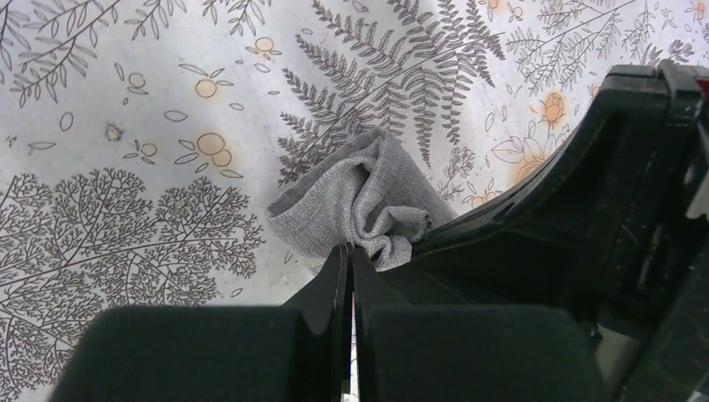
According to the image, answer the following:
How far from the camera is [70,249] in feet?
0.457

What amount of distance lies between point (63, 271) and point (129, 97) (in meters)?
0.073

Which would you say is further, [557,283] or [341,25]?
[341,25]

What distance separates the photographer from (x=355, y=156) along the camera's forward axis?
17.1 centimetres

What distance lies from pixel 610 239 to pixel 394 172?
0.086m

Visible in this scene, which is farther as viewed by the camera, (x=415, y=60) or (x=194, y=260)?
(x=415, y=60)

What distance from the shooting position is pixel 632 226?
82 mm

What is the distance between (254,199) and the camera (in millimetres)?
165

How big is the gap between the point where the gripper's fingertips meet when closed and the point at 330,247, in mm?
9

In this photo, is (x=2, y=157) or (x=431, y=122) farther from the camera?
(x=431, y=122)

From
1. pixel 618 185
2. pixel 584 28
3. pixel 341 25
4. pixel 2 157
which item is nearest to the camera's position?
pixel 618 185

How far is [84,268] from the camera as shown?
141mm

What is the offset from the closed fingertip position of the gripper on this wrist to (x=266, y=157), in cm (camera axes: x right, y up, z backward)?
(-4.0, 4.0, -1.7)

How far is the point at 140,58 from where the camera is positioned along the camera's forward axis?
14.6 centimetres

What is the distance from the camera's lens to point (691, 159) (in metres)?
0.072

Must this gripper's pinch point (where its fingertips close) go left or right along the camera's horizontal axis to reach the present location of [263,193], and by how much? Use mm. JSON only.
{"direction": "left", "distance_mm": 41}

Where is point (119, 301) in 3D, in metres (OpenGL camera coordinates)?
(-0.097, -0.040, -0.146)

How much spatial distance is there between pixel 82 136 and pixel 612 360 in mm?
190

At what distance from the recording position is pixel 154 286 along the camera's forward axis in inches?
5.94

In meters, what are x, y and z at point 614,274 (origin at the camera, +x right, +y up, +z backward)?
(0.064, -0.017, -0.089)

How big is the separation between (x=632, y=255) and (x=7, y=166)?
202mm

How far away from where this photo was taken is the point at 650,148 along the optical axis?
0.246ft

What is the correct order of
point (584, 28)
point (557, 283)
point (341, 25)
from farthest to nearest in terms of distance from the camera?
point (584, 28)
point (341, 25)
point (557, 283)

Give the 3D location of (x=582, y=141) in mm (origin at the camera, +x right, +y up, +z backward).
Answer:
(52, 15, -82)

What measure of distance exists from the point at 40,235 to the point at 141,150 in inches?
1.90

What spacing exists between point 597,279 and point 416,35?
0.154 metres

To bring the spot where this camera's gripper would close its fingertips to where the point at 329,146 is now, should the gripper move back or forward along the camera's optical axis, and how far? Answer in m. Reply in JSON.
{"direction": "forward", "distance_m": 0.029}
